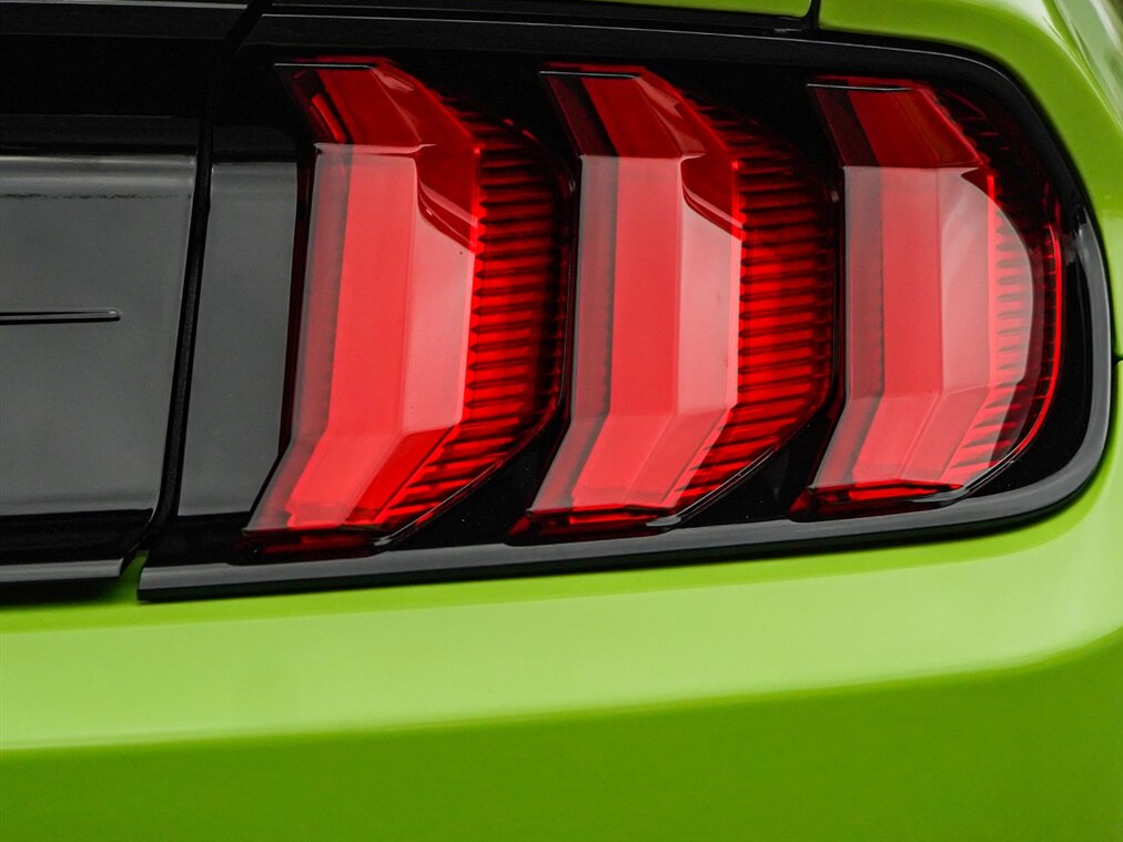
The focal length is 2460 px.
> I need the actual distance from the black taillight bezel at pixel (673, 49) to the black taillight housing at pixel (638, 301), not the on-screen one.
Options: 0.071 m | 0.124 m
0.124 m
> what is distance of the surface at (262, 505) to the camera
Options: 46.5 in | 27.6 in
46.5 in
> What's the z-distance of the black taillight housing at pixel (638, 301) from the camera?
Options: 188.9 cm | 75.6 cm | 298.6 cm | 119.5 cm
119.5 cm
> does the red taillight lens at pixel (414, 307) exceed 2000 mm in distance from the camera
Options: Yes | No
No
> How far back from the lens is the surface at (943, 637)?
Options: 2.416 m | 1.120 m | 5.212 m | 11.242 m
1.120 m
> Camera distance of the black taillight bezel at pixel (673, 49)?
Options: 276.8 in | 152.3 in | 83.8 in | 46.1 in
46.1 in
